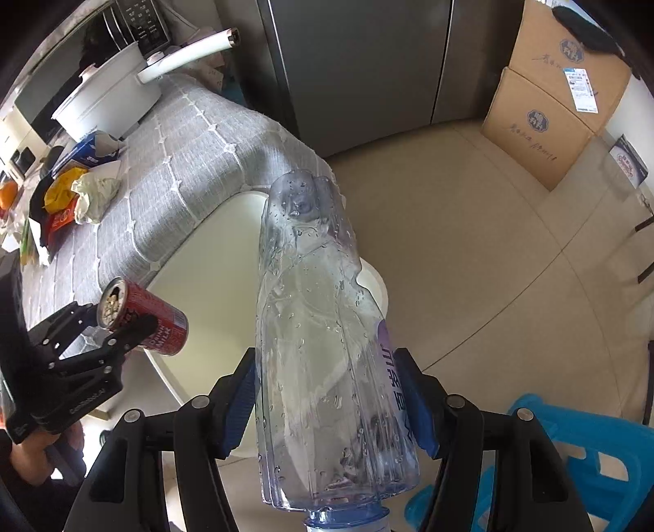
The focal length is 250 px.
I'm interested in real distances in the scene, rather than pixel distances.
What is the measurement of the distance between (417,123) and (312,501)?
2.608 ft

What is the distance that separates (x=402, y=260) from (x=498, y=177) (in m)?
0.448

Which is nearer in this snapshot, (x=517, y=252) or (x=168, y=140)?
(x=168, y=140)

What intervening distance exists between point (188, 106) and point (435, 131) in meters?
0.702

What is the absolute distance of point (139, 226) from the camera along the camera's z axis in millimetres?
213

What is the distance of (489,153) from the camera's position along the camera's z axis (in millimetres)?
611

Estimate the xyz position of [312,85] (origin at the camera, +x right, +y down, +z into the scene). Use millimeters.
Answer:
(-32, -386, 369)

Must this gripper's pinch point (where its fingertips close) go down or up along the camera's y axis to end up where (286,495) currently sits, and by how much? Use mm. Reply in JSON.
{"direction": "down", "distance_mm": 34}

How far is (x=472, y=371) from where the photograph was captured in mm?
428

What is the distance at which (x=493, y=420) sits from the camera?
64mm

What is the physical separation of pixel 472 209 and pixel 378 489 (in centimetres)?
64.8

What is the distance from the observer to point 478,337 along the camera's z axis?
0.447 meters

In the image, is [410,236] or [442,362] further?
[410,236]

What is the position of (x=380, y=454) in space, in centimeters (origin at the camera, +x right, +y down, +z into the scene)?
(1.8, 5.9, 7.3)

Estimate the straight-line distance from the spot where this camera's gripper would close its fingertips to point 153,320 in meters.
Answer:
0.115

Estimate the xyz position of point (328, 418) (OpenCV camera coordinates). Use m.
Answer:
(0.000, 0.044, 0.077)

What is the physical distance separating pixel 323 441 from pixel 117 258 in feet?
0.918

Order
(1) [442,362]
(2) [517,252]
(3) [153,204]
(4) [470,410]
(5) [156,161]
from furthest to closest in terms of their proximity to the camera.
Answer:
(2) [517,252] → (1) [442,362] → (5) [156,161] → (3) [153,204] → (4) [470,410]

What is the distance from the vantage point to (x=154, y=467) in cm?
5.2

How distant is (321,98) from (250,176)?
1.026 feet

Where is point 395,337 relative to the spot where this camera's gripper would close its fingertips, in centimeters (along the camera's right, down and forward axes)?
(12.7, 6.1, 33.5)

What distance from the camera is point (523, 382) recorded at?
1.328 ft

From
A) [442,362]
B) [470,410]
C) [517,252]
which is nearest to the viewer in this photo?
[470,410]

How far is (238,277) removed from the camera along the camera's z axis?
11.91 inches

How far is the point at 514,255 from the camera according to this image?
497mm

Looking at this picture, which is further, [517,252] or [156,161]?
[517,252]

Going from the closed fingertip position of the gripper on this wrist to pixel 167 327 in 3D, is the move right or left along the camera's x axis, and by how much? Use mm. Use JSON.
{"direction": "left", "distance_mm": 112}
